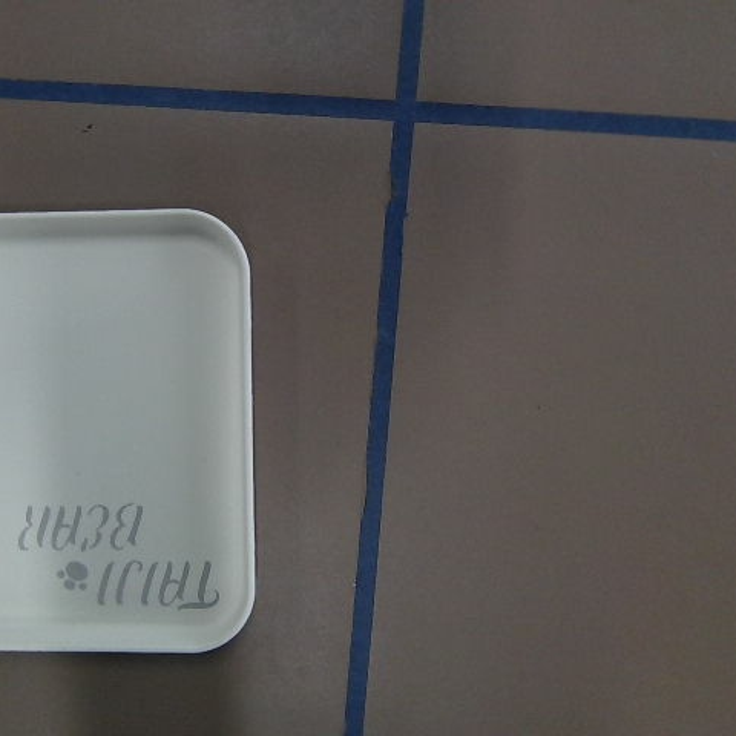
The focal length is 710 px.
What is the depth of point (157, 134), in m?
0.360
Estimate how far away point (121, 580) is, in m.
0.369
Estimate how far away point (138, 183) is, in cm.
36.2
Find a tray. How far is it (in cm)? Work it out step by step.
Position in the image: (14, 407)
Edges: (16, 213), (16, 649)
Size in the image = 649 - 213 = 436 px
True size: about 22.4 cm
Depth = focal length * true size / size in the image = 710 * 22.4 / 436 = 36.5 cm
